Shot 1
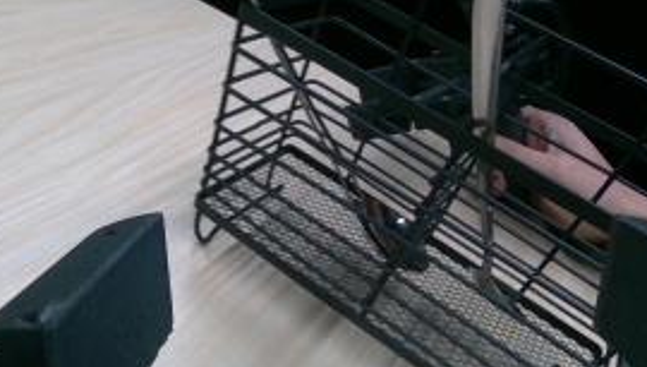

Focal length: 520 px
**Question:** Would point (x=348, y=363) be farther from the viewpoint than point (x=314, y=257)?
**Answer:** no

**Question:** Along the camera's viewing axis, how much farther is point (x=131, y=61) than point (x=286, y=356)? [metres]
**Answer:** 0.166 metres

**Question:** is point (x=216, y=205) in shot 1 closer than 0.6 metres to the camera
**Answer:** yes

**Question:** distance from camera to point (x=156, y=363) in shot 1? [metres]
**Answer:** 0.214 metres

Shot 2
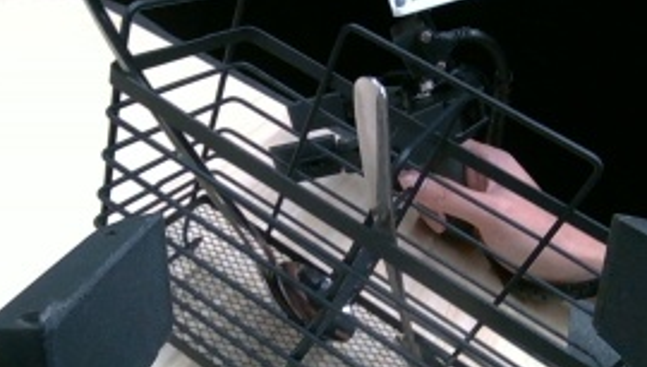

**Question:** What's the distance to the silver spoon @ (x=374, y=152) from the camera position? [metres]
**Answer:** 0.116 metres

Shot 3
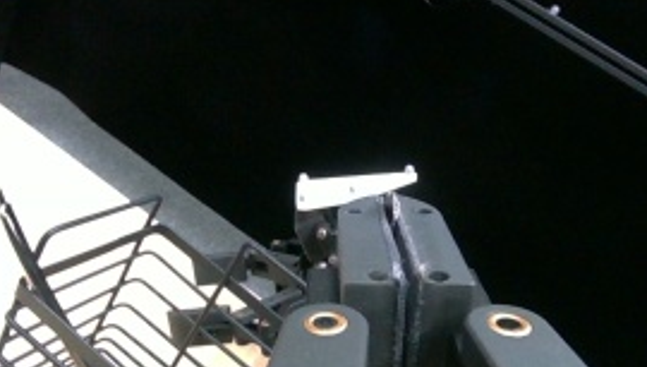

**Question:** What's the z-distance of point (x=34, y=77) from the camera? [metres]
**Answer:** 1.714 metres

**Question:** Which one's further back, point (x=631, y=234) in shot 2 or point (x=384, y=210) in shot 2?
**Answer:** point (x=384, y=210) in shot 2

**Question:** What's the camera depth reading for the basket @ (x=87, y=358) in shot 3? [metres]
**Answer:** 0.171 metres

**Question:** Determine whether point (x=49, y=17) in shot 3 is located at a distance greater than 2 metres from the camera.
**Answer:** no

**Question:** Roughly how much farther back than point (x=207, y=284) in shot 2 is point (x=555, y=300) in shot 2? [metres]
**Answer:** 0.073 metres

